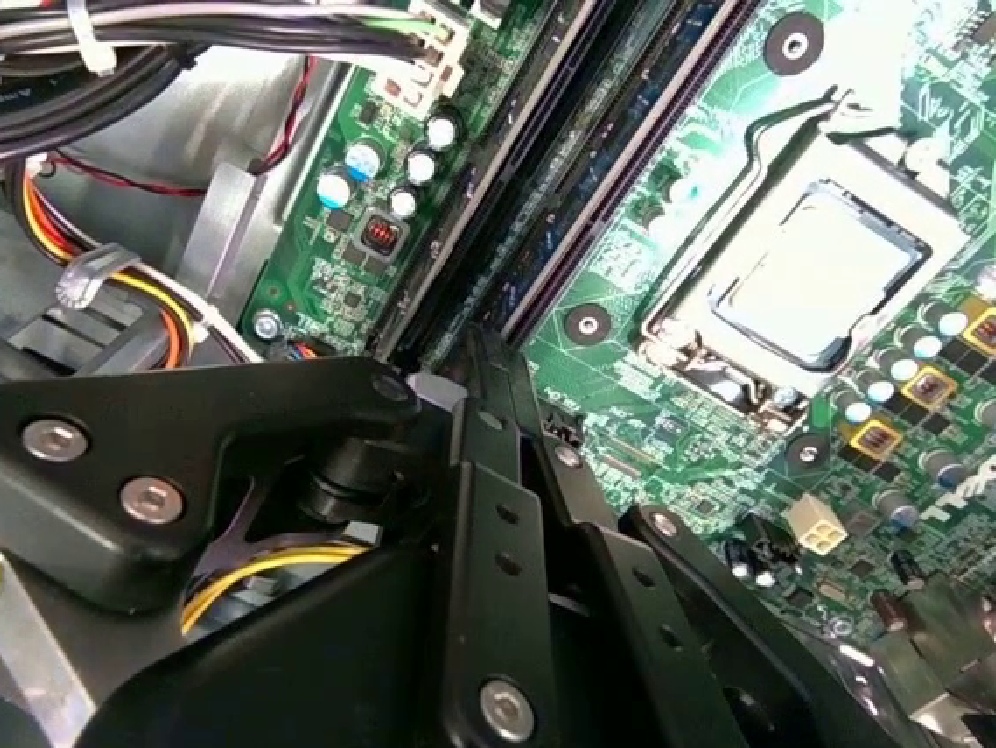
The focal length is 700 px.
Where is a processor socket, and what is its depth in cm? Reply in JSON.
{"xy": [827, 237], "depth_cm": 15.9}
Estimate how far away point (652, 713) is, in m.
0.071
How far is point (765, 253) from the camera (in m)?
0.162
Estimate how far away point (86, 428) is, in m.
0.076
